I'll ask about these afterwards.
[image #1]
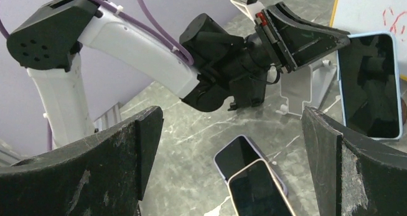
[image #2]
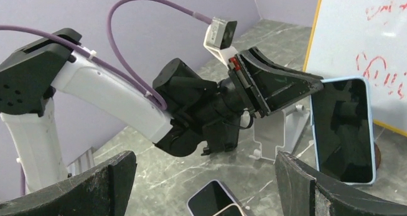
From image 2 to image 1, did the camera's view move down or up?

Down

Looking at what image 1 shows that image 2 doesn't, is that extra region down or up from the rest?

Down

